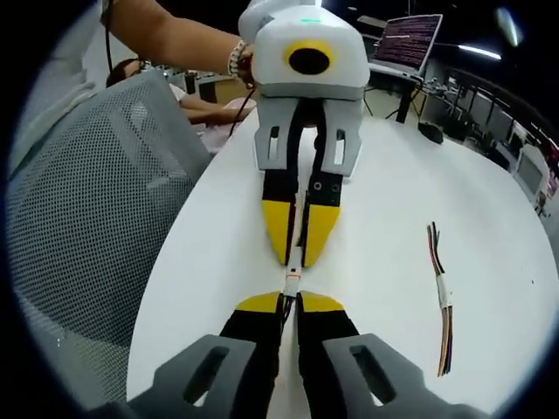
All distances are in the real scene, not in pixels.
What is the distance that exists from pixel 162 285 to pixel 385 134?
448mm

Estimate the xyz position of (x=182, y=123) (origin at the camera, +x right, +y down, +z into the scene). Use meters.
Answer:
(-0.145, -0.126, 0.209)

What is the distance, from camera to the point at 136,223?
0.495ft

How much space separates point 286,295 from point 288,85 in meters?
0.150

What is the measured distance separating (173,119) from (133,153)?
0.262ft

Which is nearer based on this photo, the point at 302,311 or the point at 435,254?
the point at 302,311

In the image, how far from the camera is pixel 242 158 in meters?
0.251

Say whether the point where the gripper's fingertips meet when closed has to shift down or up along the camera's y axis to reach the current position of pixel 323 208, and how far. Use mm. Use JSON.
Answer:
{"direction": "up", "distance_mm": 59}

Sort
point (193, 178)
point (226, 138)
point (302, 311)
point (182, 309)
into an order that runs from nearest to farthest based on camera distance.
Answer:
point (302, 311), point (182, 309), point (193, 178), point (226, 138)

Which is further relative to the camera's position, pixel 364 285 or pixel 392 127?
pixel 392 127

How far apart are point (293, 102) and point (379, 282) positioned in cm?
15.8

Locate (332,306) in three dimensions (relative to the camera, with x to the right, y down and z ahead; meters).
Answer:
(0.024, 0.049, 0.085)

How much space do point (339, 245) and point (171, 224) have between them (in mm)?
191

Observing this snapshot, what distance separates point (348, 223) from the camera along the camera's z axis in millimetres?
173

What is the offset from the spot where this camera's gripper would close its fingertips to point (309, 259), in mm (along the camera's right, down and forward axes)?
(6, -21, 4)

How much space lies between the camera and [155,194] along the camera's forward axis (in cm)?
17.5

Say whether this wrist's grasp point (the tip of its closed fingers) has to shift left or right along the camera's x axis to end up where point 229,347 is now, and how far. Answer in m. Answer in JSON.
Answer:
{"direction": "left", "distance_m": 0.031}

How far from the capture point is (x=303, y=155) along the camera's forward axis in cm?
25.5

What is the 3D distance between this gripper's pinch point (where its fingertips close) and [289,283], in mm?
9

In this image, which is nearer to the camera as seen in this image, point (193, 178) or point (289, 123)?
point (289, 123)

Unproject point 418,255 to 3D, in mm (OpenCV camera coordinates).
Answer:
(131, 42, 144)

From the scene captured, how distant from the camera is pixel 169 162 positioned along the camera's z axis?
19.4 centimetres

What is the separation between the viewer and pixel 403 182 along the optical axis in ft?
0.719

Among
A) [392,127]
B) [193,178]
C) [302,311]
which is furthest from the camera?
[392,127]

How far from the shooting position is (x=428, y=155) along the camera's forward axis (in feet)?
0.945

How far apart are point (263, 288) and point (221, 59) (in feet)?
0.778

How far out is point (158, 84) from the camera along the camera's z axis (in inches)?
6.21
